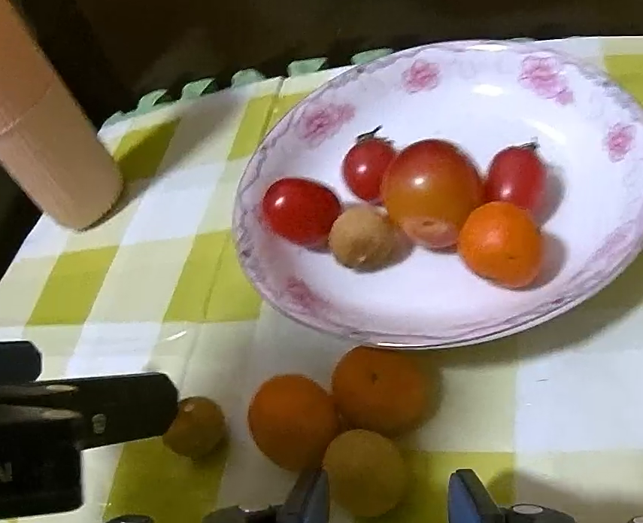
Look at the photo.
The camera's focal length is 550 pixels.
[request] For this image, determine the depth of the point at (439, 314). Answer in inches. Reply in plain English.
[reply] The point at (439, 314) sits 8.1 in from the camera.
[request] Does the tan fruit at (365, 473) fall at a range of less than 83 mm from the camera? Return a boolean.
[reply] false
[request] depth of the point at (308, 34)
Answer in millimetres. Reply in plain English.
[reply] The camera is separated from the point at (308, 34) by 357 mm.
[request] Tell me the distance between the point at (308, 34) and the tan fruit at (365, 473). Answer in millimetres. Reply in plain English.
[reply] Straight-line distance, the point at (308, 34) to the tan fruit at (365, 473): 292 mm.
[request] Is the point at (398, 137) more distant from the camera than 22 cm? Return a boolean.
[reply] true
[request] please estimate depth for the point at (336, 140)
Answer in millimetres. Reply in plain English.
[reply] The camera sees the point at (336, 140) at a depth of 282 mm.
